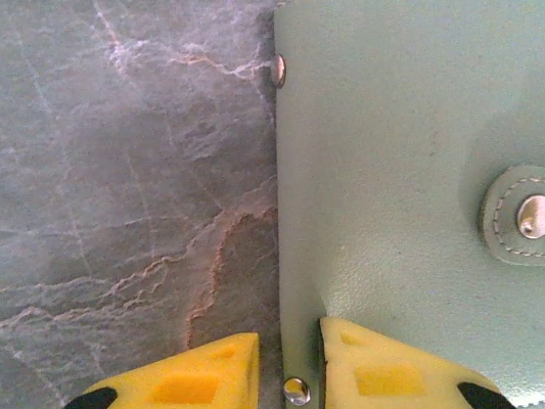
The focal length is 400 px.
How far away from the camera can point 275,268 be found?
0.096m

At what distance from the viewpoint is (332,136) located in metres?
0.081

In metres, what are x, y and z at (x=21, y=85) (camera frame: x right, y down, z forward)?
(-0.049, -0.023, 0.078)

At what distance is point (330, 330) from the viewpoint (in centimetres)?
8.4

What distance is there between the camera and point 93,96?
0.081 meters

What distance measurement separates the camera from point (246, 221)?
92 mm

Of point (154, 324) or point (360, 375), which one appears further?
point (154, 324)

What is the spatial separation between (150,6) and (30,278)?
0.200ft

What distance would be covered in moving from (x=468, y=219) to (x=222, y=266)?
56mm

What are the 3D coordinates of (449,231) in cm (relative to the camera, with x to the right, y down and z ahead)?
(3.9, 0.6, 8.8)

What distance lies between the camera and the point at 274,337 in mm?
98

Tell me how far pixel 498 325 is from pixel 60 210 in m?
0.102

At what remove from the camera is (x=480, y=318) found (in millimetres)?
94

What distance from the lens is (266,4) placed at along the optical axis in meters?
0.086

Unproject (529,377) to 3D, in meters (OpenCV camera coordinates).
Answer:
(0.065, 0.044, 0.101)

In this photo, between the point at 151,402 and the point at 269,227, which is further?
the point at 269,227

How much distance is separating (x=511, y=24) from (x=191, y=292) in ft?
0.296

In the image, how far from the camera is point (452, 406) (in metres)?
0.057

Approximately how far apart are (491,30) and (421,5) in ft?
0.055
